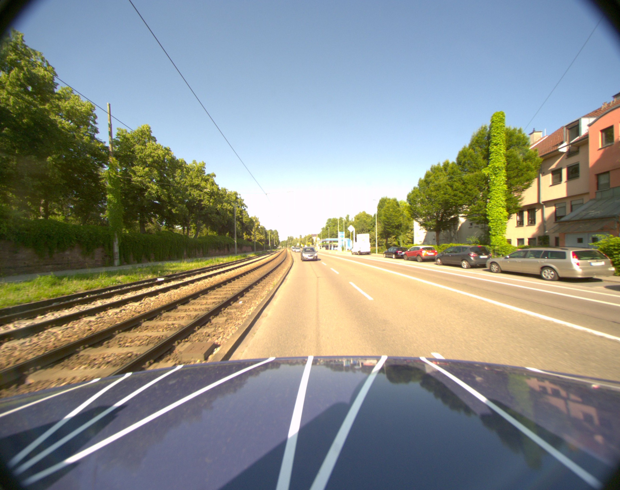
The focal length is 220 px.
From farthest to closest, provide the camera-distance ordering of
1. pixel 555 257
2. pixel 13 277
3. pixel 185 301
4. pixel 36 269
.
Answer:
pixel 36 269, pixel 13 277, pixel 555 257, pixel 185 301

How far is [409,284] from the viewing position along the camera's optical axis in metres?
8.95

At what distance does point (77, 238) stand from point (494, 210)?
29649 mm

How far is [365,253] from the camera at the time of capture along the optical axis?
133 feet

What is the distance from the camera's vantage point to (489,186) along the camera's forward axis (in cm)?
1762

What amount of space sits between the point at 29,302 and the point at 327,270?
1256cm

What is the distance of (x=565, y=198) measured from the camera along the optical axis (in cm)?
1681

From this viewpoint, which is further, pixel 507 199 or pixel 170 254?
pixel 170 254

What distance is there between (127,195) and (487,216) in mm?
35083

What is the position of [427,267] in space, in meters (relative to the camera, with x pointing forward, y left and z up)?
(17.52, -9.33, -1.58)

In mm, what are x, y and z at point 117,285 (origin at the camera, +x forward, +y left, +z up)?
(9157, 8142, -1597)

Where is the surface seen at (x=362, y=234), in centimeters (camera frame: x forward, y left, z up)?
(6733, -1570, 406)

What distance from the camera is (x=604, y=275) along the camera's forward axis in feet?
28.9

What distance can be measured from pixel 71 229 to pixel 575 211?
33.3 metres

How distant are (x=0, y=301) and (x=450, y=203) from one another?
2776 centimetres

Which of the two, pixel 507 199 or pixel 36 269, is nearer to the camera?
pixel 36 269

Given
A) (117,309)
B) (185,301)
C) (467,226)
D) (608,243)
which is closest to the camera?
(117,309)

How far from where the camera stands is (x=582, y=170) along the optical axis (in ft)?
51.0

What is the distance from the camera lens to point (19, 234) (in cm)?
1143

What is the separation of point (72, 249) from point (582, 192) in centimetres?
3519

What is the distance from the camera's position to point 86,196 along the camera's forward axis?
20078mm

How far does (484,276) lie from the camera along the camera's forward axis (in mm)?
12326

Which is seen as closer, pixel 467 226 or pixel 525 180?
pixel 525 180
